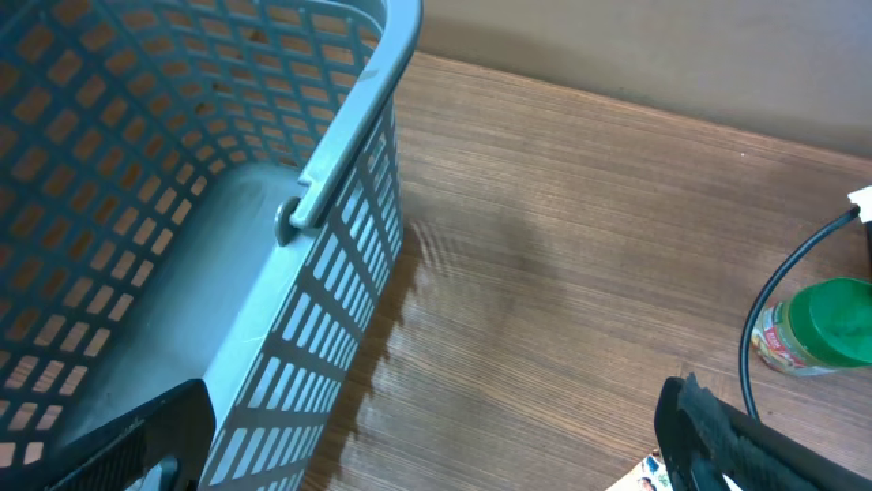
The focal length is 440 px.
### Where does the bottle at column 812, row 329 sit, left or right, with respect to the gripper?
Right.

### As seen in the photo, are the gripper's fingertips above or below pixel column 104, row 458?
Above.

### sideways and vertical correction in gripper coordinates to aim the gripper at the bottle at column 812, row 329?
Right: 0.285 metres, then down: 0.130 metres.

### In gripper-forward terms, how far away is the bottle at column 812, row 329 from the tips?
Approx. 0.200 metres.

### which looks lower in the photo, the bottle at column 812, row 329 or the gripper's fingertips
The gripper's fingertips.

